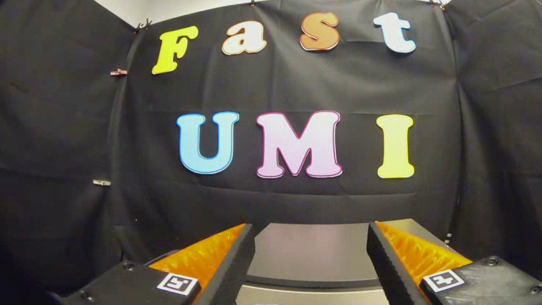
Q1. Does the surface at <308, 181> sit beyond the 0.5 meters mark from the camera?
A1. yes

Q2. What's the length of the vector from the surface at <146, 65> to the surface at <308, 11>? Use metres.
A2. 1.02

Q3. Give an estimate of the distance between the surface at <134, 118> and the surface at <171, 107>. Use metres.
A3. 0.29

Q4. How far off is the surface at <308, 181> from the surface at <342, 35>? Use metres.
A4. 0.79

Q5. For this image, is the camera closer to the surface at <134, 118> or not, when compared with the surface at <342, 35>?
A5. no

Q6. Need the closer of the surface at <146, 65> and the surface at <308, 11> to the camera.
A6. surface at <308, 11>

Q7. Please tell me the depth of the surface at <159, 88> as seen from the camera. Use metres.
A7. 1.16

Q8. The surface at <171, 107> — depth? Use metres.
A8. 1.13

